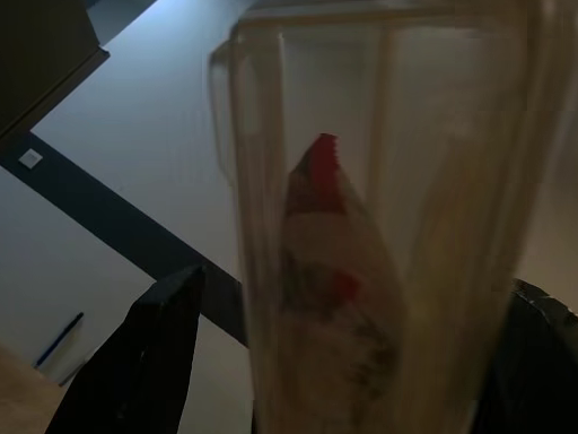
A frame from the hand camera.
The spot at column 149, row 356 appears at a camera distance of 8 cm.
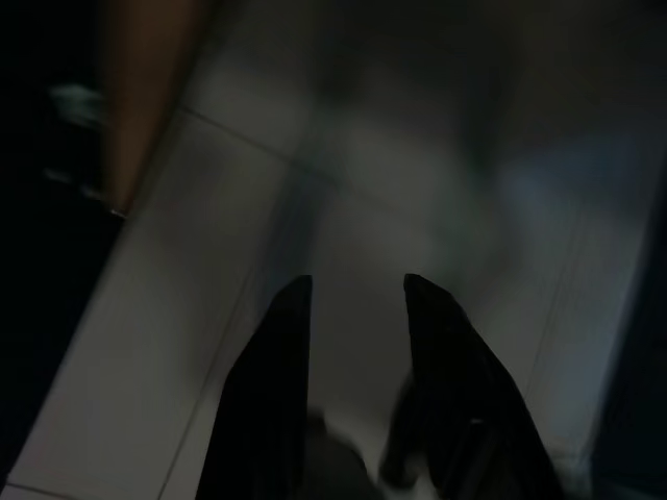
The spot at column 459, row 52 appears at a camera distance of 81 cm.
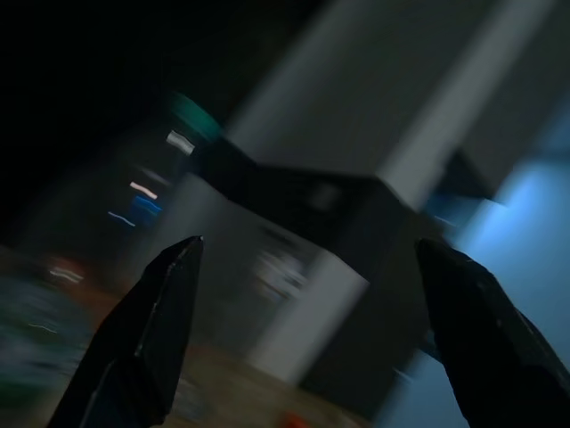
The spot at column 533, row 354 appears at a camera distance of 7 cm.
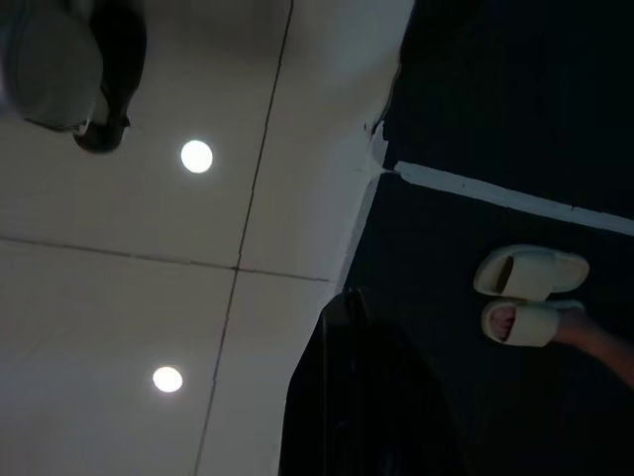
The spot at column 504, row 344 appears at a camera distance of 81 cm.
